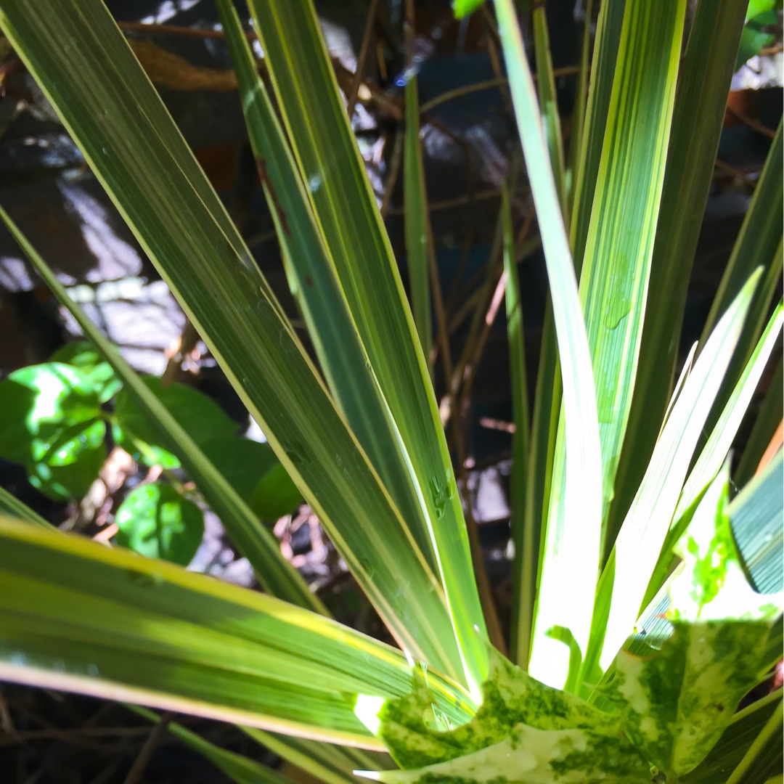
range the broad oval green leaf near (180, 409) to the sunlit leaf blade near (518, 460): 21.6 centimeters.
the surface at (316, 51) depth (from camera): 32.6 centimeters.
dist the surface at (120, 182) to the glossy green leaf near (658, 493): 25.4 centimeters.
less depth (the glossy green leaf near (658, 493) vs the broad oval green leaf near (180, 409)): The glossy green leaf.
